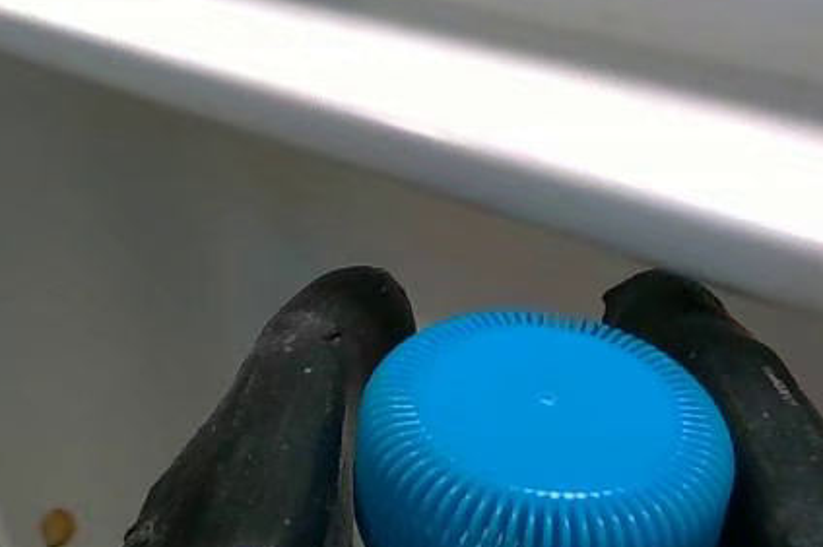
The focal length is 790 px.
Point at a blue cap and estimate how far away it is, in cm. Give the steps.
Pixel: (544, 464)
Edge pixels: (356, 462), (716, 534)
Size in the image = √((716 − 356)² + (534 − 462)²) = 367 px
Actual size ≈ 2.9 cm
Depth = focal length × actual size / size in the image = 790 × 2.9 / 367 = 6.2 cm
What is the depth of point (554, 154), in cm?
7.4
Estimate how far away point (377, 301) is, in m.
0.088
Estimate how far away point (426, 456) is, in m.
0.063
